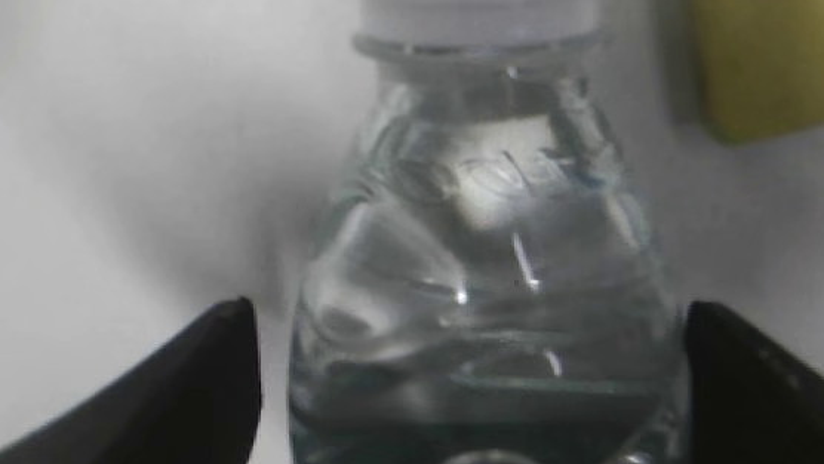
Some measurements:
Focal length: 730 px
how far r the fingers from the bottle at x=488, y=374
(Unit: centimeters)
1.7 cm
